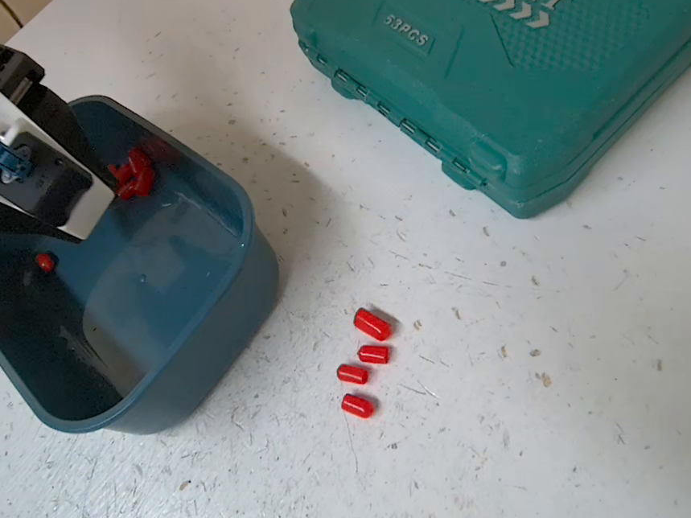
Of the pair the table at 536,464 and the lone sleeve at 46,264, the one farther out is the lone sleeve.
From the viewpoint, the spot at 71,500 is farther than the spot at 647,323 by approximately 65 mm.
The segment joining the spot at 647,323 and the lone sleeve at 46,264 has a length of 424 mm.
From the viewpoint of this photo, the spot at 377,22 is 364 mm away.
The camera sees the spot at 606,98 at a depth of 291 mm.
The range from the camera to the spot at 215,12 is 527 mm.
Checking the spot at 295,222 against the spot at 654,69, the one with less depth is the spot at 654,69.
The spot at 295,222 and the table at 536,464 sit about 213 mm from each other.
